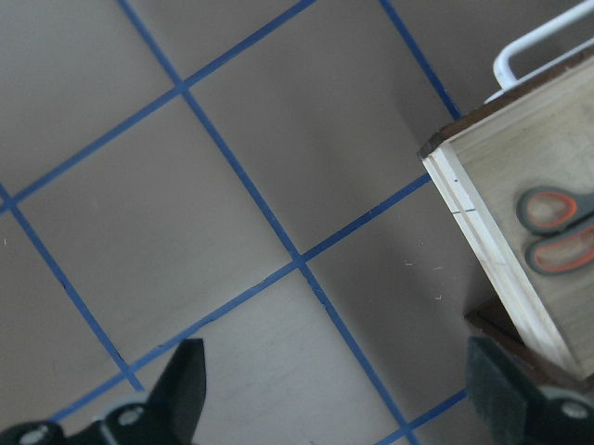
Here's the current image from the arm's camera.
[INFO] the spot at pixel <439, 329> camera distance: 495 millimeters.
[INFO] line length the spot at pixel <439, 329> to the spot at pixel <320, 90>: 308 millimeters.
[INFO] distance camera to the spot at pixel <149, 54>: 495 millimeters.
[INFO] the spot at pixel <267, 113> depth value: 494 millimeters.
